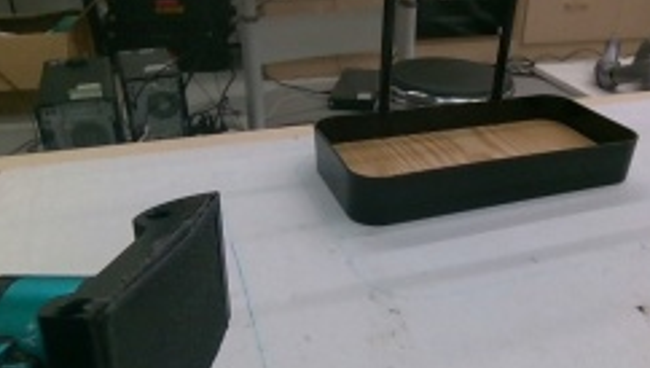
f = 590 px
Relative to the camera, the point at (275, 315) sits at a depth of 266 mm.
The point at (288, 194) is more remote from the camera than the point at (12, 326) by 292 mm.
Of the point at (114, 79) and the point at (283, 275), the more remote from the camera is the point at (114, 79).
